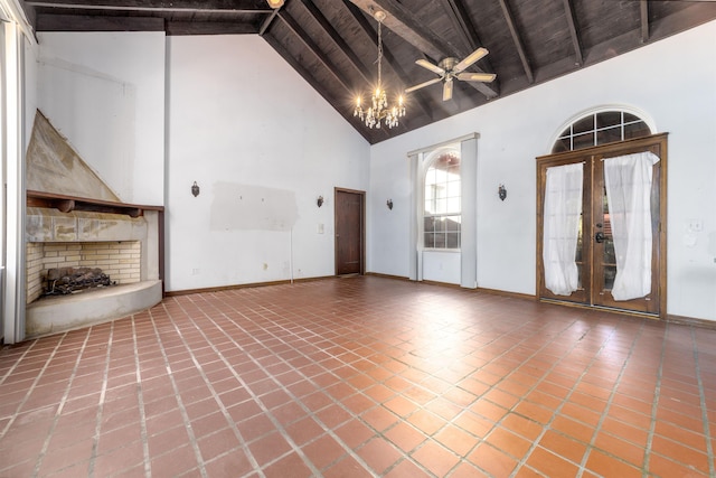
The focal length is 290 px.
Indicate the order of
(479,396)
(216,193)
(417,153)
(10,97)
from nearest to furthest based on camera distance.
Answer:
(479,396), (10,97), (216,193), (417,153)

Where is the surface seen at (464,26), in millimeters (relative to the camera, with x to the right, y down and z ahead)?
(1620, -3223, 4359)

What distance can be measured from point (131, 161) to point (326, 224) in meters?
3.81

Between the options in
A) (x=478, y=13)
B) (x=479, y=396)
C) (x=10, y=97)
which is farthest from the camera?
(x=478, y=13)

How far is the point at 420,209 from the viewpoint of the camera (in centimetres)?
669

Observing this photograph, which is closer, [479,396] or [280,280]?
[479,396]

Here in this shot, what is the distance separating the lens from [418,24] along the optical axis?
147 inches

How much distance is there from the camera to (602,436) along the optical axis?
1.54 m

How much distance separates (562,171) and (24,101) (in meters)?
6.66

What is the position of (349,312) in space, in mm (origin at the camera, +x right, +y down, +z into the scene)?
(-115, 1012, 3939)

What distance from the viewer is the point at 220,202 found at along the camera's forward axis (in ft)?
17.9

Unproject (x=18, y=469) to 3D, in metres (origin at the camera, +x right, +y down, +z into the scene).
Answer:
(-1.55, 1.05, 1.31)

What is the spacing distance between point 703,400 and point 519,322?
1647mm

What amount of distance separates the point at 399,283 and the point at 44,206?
18.6 feet

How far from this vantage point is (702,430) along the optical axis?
5.24 feet

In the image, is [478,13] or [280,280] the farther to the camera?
[280,280]

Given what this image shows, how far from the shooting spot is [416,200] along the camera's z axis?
6.66 meters

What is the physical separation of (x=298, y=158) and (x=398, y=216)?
8.98ft

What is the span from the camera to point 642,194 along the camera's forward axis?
12.4ft

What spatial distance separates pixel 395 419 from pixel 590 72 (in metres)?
5.34

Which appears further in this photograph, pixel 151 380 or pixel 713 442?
pixel 151 380

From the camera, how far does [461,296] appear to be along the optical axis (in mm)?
5098

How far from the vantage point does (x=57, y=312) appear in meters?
3.09
